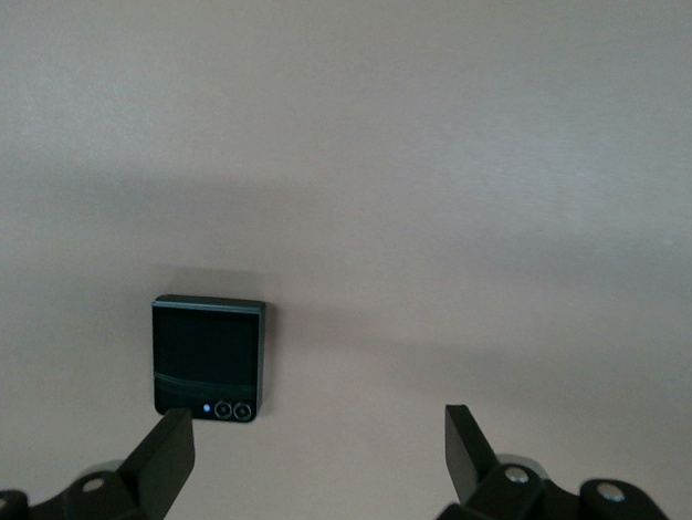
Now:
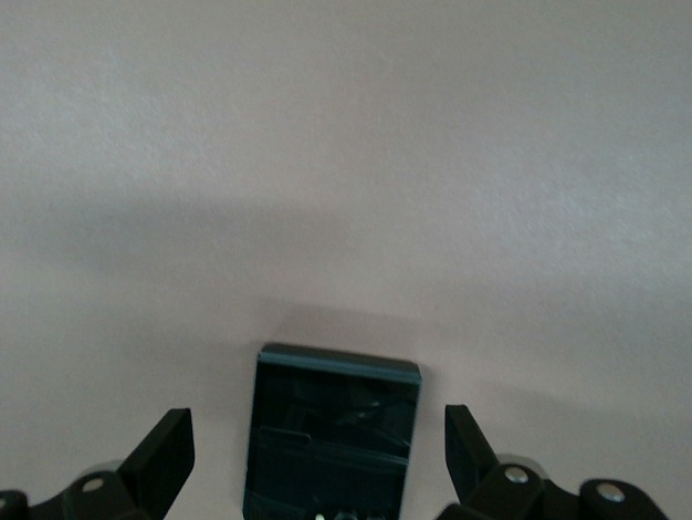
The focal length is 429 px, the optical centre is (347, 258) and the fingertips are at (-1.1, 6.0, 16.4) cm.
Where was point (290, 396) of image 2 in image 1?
[177, 329]
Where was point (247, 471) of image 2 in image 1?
[154, 385]
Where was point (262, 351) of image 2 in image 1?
[156, 300]
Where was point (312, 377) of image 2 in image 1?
[190, 315]
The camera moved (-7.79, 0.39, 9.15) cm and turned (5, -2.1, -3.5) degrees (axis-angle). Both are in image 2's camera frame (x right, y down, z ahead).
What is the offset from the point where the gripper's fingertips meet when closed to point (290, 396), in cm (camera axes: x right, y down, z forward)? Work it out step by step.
Match in image 1: (177, 329)
Lens distortion: small
Without the rotation = (177, 329) rotated by (-5, 2.1, 3.5) degrees = (187, 357)
Parallax in x = 187 - 290 = -103 px
Pixels from centre = 187 - 347 = -160 px
Depth = (focal length · move right - pixels from centre · move ahead) / parallax = (429 · (-7.79) - (-160) · 9.15) / (-103) = (-3341.91 - (-1464)) / (-103) = -1877.91 / (-103) = 18.2 cm
Right of the camera = (x - centre x) · depth / focal length = (290 - 347) · 18.2 / 429 = -2.4 cm
Down from the camera = (y - centre y) · depth / focal length = (396 - 258) · 18.2 / 429 = 5.9 cm
From the fingertips = (right, down, depth) - fingertips = (-2.4, 5.9, 18.2) - (-1.1, 6.0, 16.4) = (-1.3, -0.1, 1.8) cm
If I closed now, would that point be between the fingertips? no
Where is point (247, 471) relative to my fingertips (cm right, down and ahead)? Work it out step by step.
Match in image 1: (154, 385)
Lens distortion: small
Without the rotation = (154, 385) rotated by (-5, 2.1, 3.5) degrees = (159, 413)
Parallax in x = 159 - 247 = -88 px
Pixels from centre = 159 - 347 = -188 px
Depth = (focal length · move right - pixels from centre · move ahead) / parallax = (429 · (-7.79) - (-188) · 9.15) / (-88) = (-3341.91 - (-1720.2)) / (-88) = -1621.71 / (-88) = 18.4 cm
Right of the camera = (x - centre x) · depth / focal length = (247 - 347) · 18.4 / 429 = -4.3 cm
Down from the camera = (y - centre y) · depth / focal length = (471 - 258) · 18.4 / 429 = 9.1 cm
From the fingertips = (right, down, depth) - fingertips = (-4.3, 9.1, 18.4) - (-1.1, 6.0, 16.4) = (-3.2, 3.1, 2.0) cm
If I closed now, would that point be between the fingertips? no
